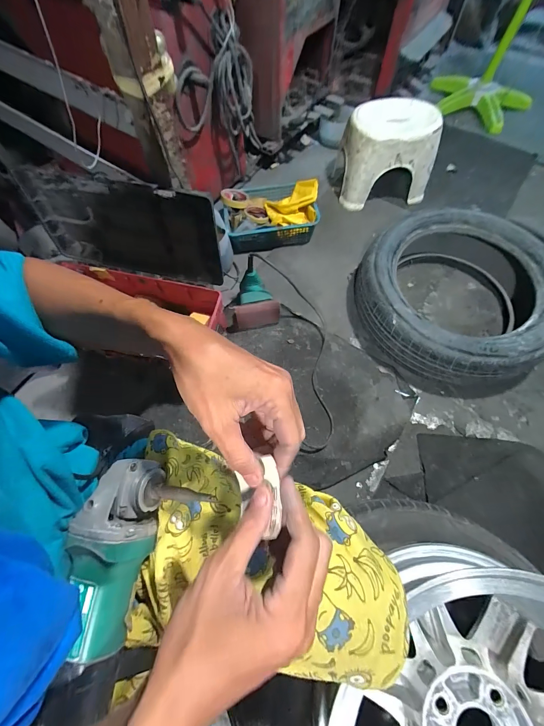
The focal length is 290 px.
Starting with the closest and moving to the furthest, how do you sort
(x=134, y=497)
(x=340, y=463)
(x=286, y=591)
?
(x=286, y=591) < (x=134, y=497) < (x=340, y=463)

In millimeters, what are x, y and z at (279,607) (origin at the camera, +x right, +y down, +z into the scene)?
(5, 146, 175)

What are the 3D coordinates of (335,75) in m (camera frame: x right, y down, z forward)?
(0.281, -1.263, 1.290)

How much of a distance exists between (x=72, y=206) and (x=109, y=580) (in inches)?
27.97

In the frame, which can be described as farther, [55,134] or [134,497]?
[55,134]

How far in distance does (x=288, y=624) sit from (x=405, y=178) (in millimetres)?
1281

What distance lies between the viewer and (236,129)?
2.993 ft

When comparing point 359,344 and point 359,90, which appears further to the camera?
point 359,90

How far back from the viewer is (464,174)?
1.119 metres

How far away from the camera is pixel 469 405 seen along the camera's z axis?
775 mm

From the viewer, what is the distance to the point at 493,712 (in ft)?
1.239

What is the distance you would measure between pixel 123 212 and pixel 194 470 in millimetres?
560

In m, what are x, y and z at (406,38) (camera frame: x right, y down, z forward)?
(0.508, -1.227, 1.111)

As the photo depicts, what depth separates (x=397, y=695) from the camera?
0.415 metres

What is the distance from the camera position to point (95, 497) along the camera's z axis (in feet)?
0.960

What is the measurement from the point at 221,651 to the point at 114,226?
2.448 feet

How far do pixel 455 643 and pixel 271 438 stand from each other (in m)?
0.457

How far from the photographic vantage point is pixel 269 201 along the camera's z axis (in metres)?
1.019

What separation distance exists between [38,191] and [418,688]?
1097 mm

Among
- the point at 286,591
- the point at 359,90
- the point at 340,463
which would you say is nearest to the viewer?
the point at 286,591

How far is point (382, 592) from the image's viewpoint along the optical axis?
0.262m

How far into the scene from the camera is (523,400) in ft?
2.563

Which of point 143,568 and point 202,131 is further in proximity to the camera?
point 202,131
